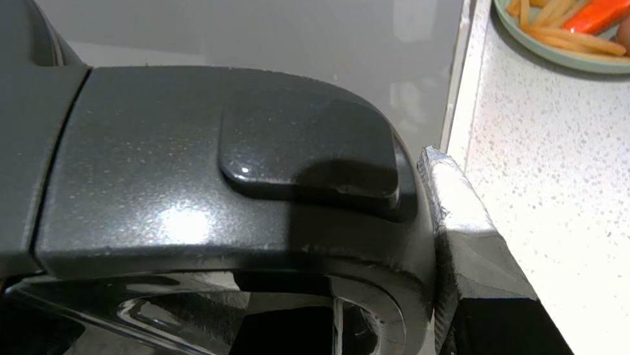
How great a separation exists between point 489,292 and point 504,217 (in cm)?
25.3

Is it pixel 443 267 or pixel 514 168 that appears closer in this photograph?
pixel 443 267

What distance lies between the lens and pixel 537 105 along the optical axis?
1.177 feet

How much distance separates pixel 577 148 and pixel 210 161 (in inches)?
13.87

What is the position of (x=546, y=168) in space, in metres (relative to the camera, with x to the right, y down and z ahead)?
(0.186, -0.007, 0.323)

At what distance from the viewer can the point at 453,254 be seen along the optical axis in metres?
0.086

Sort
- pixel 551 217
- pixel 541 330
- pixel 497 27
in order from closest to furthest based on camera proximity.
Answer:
pixel 541 330 < pixel 551 217 < pixel 497 27

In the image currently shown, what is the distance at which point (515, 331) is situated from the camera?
70 mm

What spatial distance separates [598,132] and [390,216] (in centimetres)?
34.8

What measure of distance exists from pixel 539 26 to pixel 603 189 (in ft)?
0.555

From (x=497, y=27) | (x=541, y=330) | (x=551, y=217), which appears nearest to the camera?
(x=541, y=330)

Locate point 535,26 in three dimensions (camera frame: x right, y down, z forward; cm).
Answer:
(21.1, -14.5, 38.8)

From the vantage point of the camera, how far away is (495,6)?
40.4 cm

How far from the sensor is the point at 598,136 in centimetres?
33.2

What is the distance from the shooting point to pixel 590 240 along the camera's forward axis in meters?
0.284

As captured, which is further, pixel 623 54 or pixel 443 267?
pixel 623 54

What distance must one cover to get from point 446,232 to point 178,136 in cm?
5.9

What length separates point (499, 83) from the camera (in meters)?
0.380

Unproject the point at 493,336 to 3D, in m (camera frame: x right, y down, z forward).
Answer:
(0.031, 0.028, 0.069)

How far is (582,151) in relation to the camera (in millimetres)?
327

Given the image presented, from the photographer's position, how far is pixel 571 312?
26.0 centimetres
